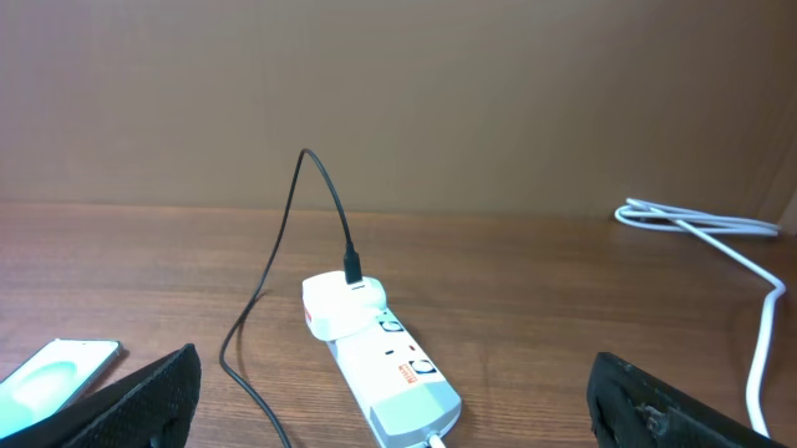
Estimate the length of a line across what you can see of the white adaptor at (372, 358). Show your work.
True span ≈ 6.5 cm
Endpoints: (344, 376), (411, 336)
Span in pixels = √((411 − 344)² + (376 − 336)²) = 78 px
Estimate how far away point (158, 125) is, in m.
0.61
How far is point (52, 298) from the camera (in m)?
0.43
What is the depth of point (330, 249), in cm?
53.2
